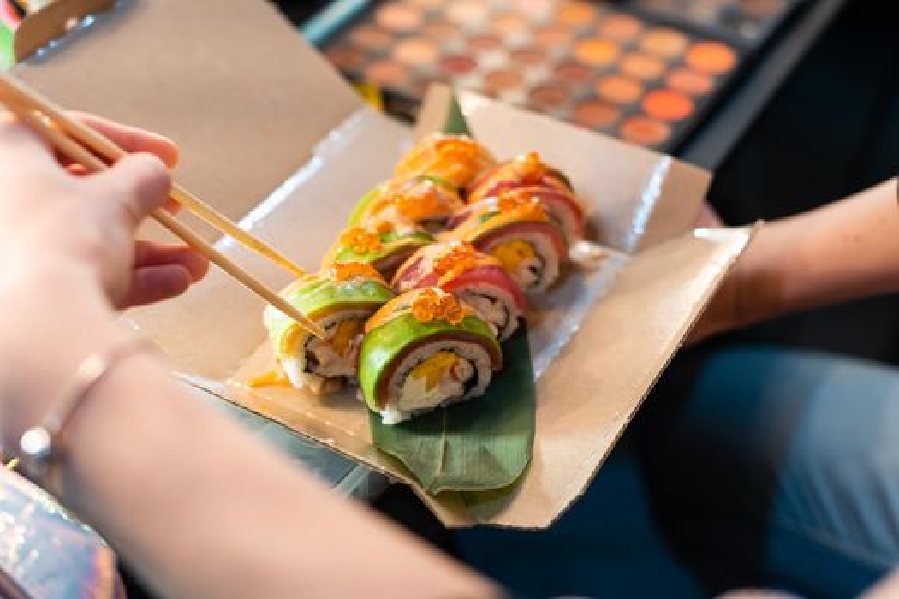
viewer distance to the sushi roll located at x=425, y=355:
62.4 cm
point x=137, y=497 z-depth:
45.8 cm
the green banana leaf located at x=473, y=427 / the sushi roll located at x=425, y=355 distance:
3.5 cm
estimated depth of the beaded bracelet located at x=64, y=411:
46.3 cm
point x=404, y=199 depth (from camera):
68.8 cm
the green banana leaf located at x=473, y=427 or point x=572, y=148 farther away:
Point x=572, y=148
